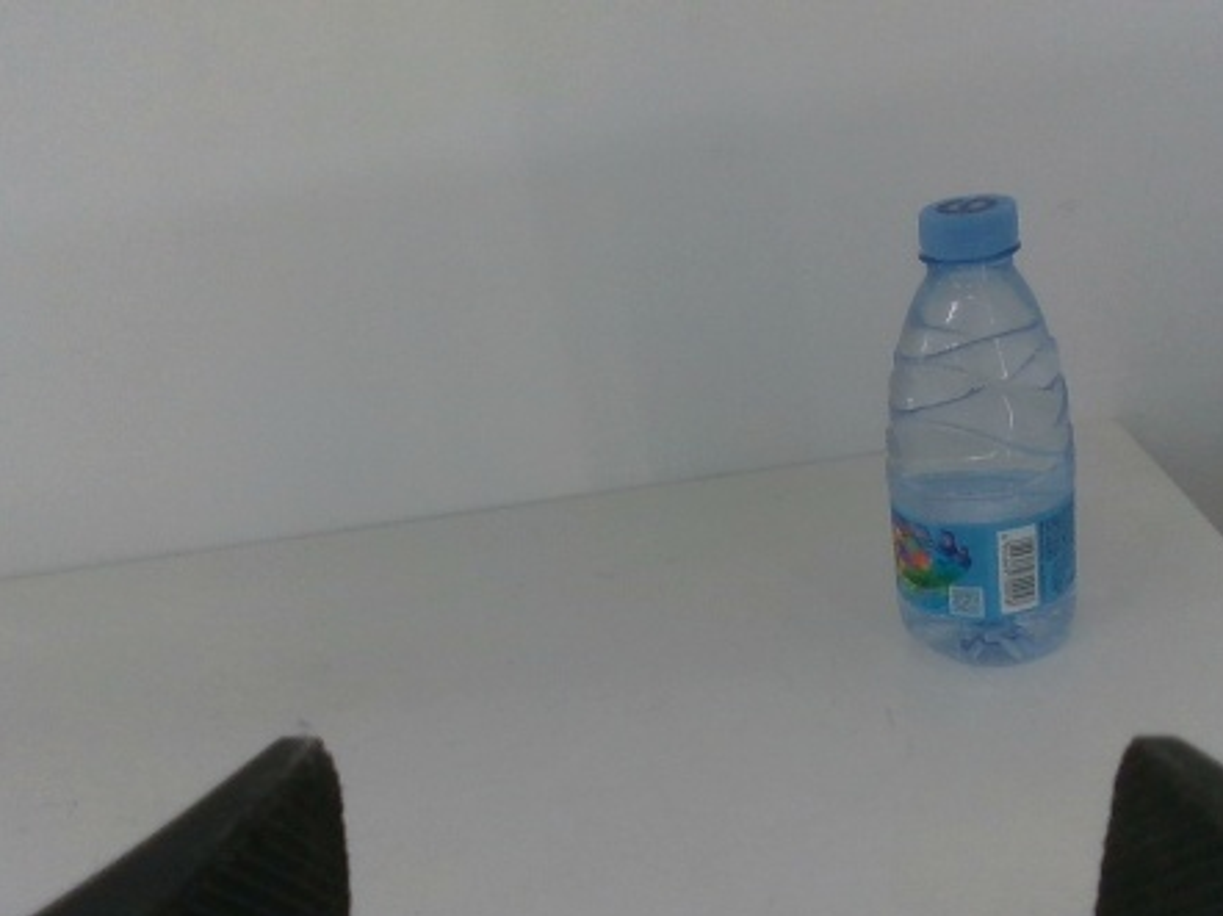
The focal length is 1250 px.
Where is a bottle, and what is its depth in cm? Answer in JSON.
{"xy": [980, 446], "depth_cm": 41.6}
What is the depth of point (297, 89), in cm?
56.4
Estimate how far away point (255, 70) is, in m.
0.561
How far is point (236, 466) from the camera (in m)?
0.651
